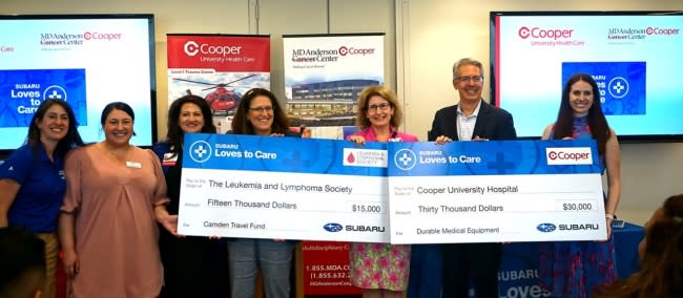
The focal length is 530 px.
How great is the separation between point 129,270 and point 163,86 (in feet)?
8.11

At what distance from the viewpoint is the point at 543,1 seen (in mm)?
5121

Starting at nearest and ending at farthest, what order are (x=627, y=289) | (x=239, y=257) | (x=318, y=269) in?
(x=627, y=289)
(x=239, y=257)
(x=318, y=269)

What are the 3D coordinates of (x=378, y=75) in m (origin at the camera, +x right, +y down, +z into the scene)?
(0.33, -0.65, 4.73)

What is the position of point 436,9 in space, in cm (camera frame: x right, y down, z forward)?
(90, -132, 506)

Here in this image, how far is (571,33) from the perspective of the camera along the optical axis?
4.84 metres

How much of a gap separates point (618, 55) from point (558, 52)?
0.57 m

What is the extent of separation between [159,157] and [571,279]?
2522 mm

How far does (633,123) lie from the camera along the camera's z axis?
16.2 ft

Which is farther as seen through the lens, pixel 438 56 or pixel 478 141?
pixel 438 56

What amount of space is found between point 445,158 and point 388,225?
481 mm

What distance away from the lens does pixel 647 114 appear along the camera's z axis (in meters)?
4.94

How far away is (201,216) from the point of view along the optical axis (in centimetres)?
287

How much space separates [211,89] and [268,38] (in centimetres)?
68

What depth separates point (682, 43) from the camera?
4887 millimetres

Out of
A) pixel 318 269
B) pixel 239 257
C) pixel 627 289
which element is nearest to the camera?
pixel 627 289

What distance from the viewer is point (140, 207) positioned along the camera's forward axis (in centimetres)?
287

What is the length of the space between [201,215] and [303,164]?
61 centimetres

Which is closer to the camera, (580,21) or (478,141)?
(478,141)

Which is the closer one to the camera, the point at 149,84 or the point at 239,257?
the point at 239,257

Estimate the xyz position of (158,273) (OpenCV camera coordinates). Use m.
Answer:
(-1.02, 0.69, 2.97)

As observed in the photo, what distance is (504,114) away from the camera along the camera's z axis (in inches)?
126

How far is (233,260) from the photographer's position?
9.52 ft
